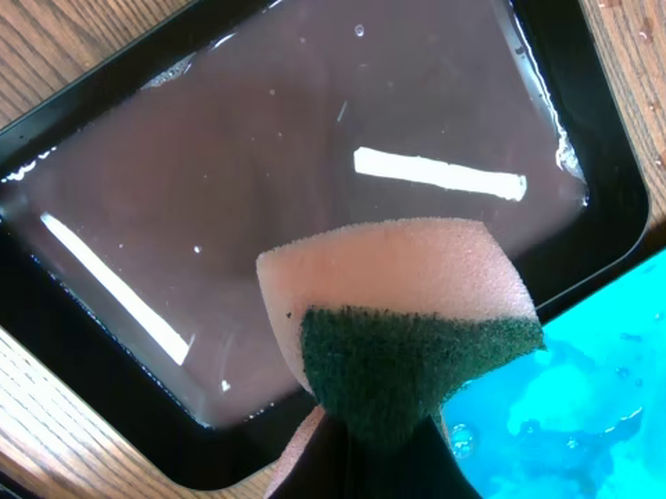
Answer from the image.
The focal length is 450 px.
1. Quick sanity check: the point at (x=20, y=244) more than 530 mm out from the camera?
no
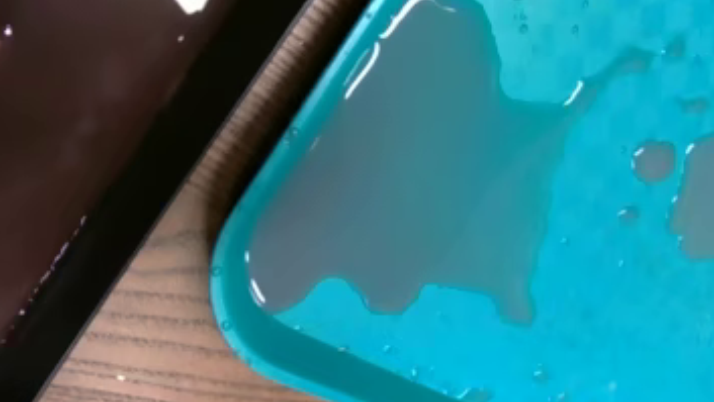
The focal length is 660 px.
2. Quick sanity check: the point at (x=559, y=239) more than 210 mm out from the camera?
yes
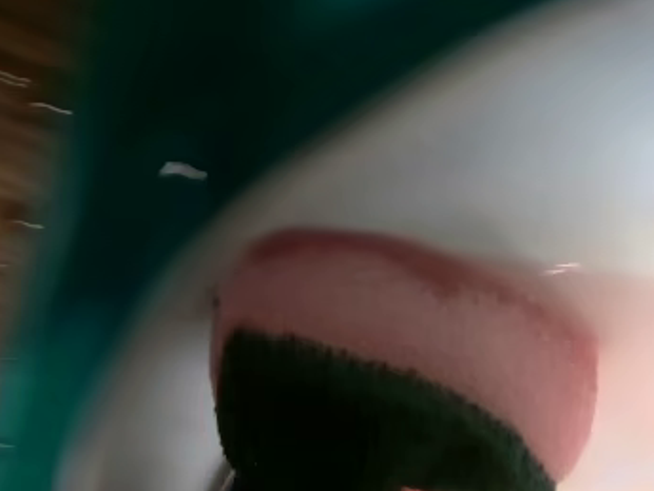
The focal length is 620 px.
3. Quick sanity check: the point at (x=402, y=202) more than 38 mm out from the camera?
yes
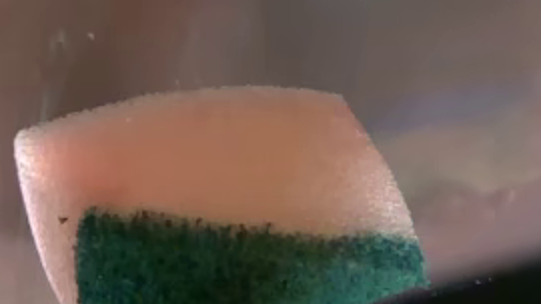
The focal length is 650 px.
4. Quick sanity check: the point at (x=183, y=291) more than 100 mm out from the camera?
no
